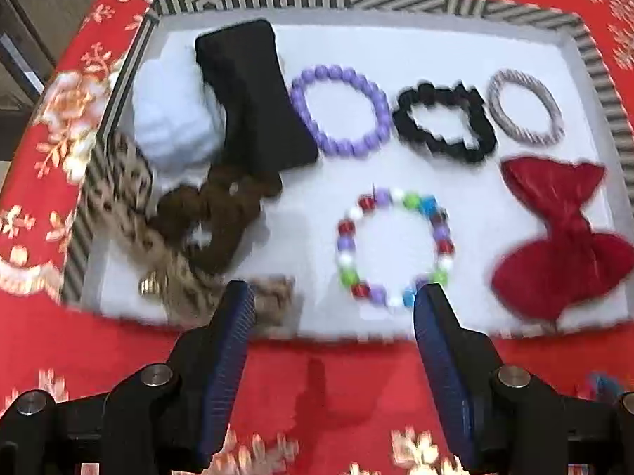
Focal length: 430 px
> Pick the farther one: the cloth at x=335, y=428 or the brown scrunchie at x=225, y=204. Return JSON.
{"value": "brown scrunchie"}
> Tell me if the black scrunchie at x=425, y=93 would slide into a 10 centimeters opening without touching the sides. Return JSON.
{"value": true}
> From where this photo was taken, how far away is the red bow? (Unit: cm) A rough figure will do. Return JSON.
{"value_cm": 21}
